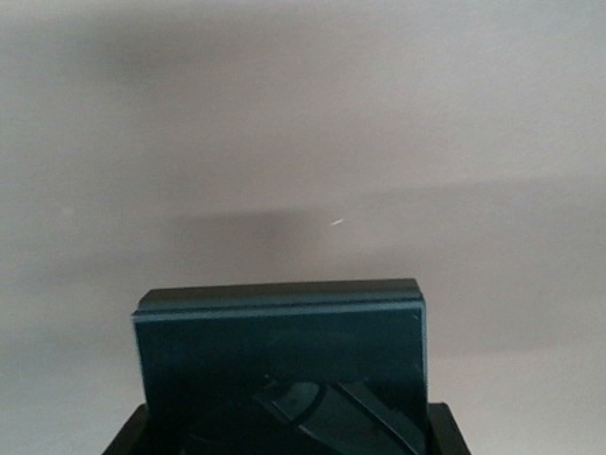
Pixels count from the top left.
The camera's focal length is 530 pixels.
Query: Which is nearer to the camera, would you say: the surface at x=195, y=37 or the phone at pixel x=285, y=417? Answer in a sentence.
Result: The phone at pixel x=285, y=417 is closer.
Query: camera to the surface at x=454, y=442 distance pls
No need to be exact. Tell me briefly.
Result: Estimated at 13 cm.
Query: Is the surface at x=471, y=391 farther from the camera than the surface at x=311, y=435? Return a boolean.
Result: True
